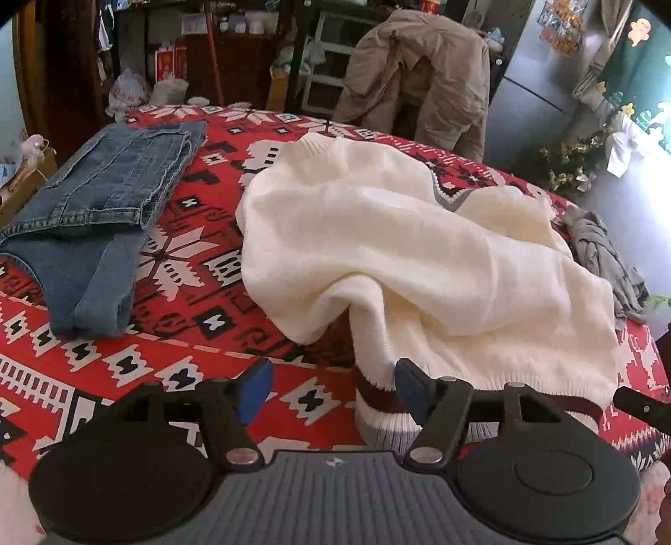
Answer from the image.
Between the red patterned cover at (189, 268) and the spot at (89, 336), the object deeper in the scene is the red patterned cover at (189, 268).
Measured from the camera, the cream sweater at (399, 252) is 8 in away.
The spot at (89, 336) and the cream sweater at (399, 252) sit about 9 in from each other.
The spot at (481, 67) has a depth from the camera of 29 in.
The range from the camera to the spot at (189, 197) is 11 in.
